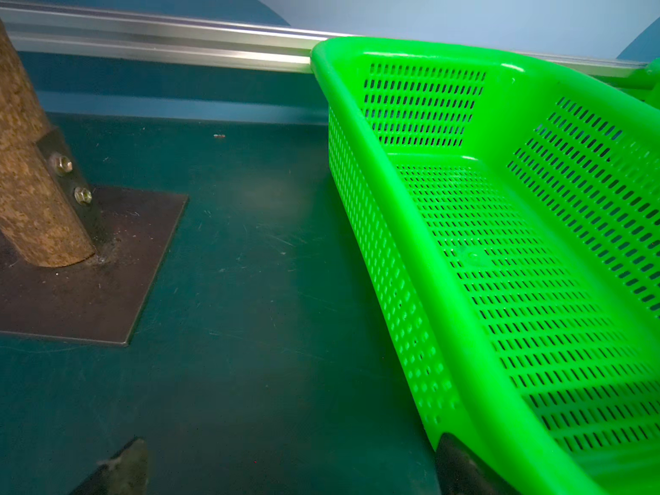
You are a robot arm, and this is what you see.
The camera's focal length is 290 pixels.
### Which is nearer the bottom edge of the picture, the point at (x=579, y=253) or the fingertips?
the fingertips

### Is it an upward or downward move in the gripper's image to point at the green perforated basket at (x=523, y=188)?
up

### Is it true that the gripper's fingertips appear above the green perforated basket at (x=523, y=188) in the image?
no

